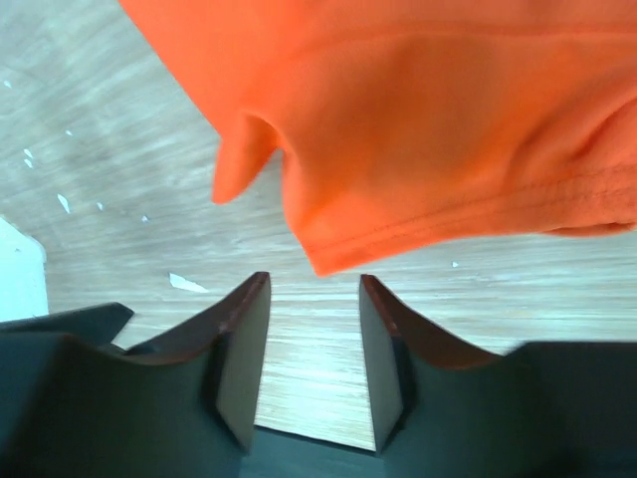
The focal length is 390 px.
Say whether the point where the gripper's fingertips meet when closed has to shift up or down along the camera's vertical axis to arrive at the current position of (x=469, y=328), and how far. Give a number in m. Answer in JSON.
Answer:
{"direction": "down", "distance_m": 0.025}

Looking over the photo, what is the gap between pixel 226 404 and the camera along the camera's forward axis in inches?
3.08

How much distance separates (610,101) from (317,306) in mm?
165

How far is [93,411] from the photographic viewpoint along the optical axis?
3.9 cm

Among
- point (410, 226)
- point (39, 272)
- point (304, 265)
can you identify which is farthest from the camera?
point (39, 272)

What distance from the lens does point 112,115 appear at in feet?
0.772

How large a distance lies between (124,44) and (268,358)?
8.35 inches

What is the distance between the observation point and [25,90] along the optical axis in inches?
10.41

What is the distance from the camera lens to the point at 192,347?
0.260 feet

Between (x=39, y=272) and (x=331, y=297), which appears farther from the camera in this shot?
(x=39, y=272)

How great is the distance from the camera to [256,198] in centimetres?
21.3

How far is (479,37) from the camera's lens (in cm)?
12.1

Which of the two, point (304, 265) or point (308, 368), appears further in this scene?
point (308, 368)

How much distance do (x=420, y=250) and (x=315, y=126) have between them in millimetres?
81

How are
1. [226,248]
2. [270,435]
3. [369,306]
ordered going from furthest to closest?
[270,435]
[226,248]
[369,306]

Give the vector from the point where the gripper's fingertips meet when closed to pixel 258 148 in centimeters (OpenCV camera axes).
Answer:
(-2.2, -5.3, 0.4)

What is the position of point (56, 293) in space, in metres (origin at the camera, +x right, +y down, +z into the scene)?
(-0.271, 0.056, 0.396)

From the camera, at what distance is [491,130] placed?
128mm

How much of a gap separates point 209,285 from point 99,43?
0.517ft

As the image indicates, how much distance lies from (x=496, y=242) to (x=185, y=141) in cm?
16.8

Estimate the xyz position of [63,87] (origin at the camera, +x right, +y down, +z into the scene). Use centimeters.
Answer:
(-16.3, -9.6, 24.5)

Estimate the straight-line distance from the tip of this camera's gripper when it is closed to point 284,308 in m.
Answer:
0.101

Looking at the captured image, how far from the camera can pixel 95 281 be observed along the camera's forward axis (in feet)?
1.134

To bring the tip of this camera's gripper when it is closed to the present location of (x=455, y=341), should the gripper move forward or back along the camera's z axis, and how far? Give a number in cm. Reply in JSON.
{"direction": "back", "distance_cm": 6.3}

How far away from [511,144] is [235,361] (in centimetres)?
11.1

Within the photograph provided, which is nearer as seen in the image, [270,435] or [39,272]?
[270,435]

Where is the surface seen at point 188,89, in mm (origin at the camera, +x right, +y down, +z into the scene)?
(-67, -76, 197)
